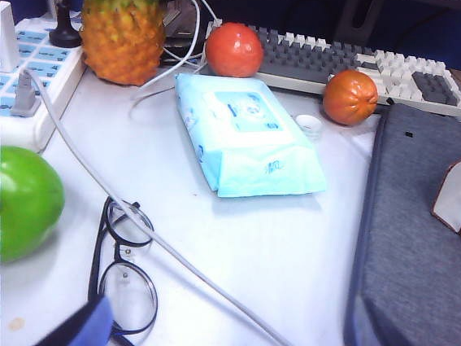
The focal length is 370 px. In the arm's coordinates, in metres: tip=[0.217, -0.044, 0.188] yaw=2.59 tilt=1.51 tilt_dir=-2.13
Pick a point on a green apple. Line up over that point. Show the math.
Green apple: at (25, 200)
Where the gripper would land: below the image
Error right in the image: about -0.134 m
Error up in the image: about 0.124 m
Image right, in the arm's axes = (cos(yaw), sin(yaw)) = (cos(2.59), sin(2.59)) = (-0.852, 0.524)
Image up, in the arm's axes = (-sin(yaw), cos(yaw)) = (-0.524, -0.852)
Move = error right * image right + error up * image up = -0.134 * (-0.852, 0.524) + 0.124 * (-0.524, -0.852) = (0.049, -0.176) m
Goal = tip + move = (0.217, -0.044) + (0.049, -0.176) = (0.266, -0.220) m
Length of the move = sqrt(0.049^2 + (-0.176)^2) = 0.183 m
Lined up to begin with (within 0.02 m)? 0.183 >= 0.02, so no
